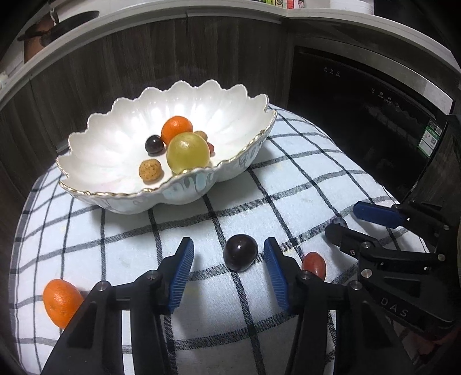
Q1. If the red grape located at (x=315, y=264) were perfectly sharp in this shot, would any blur on the speckled brown fruit located at (x=150, y=170) come from it being in front of the focus or behind the focus? Answer in JSON.
A1. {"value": "behind the focus"}

Q2. Suppose the red grape located at (x=315, y=264) and the orange fruit located at (x=176, y=128) swapped spots. In the image, which side of the red grape located at (x=315, y=264) would the orange fruit located at (x=176, y=128) then be on: right or left? Answer in JSON.
A2. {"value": "right"}

Q3. Dragging the mouse pointer from the orange fruit located at (x=176, y=128) to the red grape located at (x=315, y=264) in this image, which way would it move, right or left? Answer in JSON.
A3. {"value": "right"}

Q4. After turning the picture upside down, would the speckled brown fruit located at (x=150, y=170) end up nearer the top edge than the red grape located at (x=315, y=264)? Answer in JSON.
A4. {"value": "no"}

Q5. Is the claim 'the speckled brown fruit located at (x=150, y=170) is not on the left side of the photo' correct? Answer in JSON.
A5. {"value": "no"}

